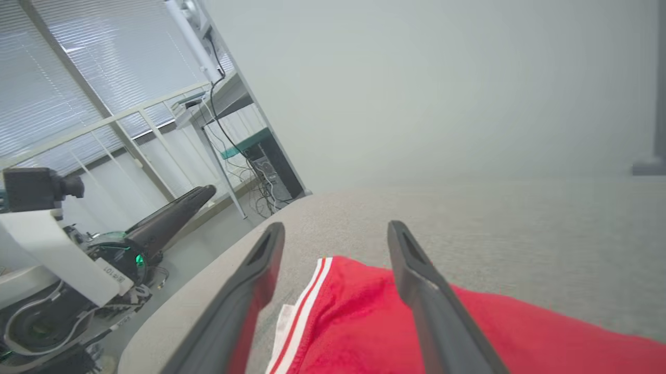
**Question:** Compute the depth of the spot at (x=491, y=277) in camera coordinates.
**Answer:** That's 0.20 m.

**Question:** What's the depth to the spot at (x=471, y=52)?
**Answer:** 0.49 m, roughly.

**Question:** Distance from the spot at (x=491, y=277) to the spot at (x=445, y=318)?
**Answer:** Roughly 0.17 m in a straight line.

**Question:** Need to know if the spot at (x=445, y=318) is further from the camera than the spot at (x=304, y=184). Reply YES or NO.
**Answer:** NO.

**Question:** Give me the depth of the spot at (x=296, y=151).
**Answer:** About 1.00 m from the camera.

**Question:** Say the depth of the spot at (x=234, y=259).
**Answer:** Close to 0.48 m.

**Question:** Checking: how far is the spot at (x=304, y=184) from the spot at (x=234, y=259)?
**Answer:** Just about 0.65 m.

